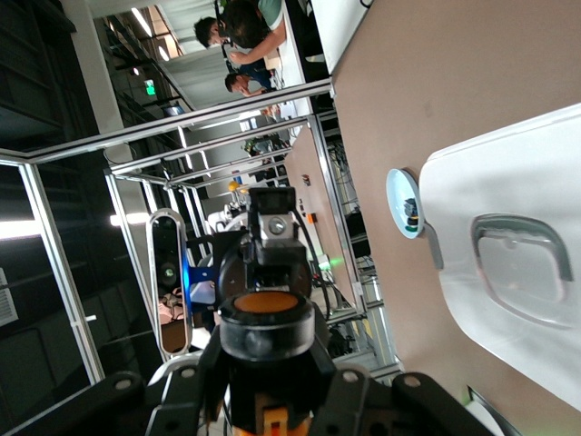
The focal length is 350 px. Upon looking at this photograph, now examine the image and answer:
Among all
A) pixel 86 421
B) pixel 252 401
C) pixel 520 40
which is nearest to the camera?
pixel 86 421

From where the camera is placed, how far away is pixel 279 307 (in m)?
0.13

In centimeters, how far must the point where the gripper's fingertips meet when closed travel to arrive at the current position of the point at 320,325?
4.4

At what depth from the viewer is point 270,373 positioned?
12.0cm

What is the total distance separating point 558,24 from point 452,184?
214 mm

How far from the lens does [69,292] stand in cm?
131.3

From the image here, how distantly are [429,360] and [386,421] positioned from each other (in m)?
1.14

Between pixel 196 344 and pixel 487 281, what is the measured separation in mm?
291

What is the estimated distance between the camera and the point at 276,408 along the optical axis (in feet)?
0.40

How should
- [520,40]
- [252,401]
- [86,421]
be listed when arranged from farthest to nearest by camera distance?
[520,40], [252,401], [86,421]

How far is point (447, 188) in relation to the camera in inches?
15.31

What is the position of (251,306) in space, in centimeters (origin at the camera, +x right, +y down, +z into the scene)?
(-1.6, 3.3, 13.2)

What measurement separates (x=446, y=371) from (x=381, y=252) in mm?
449

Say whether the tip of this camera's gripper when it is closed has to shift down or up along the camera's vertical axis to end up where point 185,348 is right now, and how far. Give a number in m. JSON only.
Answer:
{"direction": "down", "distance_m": 0.050}

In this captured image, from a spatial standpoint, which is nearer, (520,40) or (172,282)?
(172,282)

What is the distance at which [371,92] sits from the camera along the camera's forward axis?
96.3cm

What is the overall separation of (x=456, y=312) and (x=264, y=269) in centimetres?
35.7

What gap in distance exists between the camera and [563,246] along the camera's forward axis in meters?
0.25

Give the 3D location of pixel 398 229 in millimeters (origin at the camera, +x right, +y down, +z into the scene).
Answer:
(317, 30, 1058)

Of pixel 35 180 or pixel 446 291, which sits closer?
pixel 446 291

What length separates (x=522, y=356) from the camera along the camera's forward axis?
0.33 m

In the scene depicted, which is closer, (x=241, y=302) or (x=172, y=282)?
(x=241, y=302)

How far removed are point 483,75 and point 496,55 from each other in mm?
37

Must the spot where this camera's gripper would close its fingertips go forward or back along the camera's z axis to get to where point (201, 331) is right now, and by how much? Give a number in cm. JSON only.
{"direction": "forward", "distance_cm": 14.2}

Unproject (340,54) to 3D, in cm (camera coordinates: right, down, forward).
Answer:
(15.6, -53.4, 113.5)

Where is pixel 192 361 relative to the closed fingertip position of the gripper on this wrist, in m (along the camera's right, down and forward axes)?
(-0.048, 0.024, 0.041)

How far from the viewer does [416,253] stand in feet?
3.15
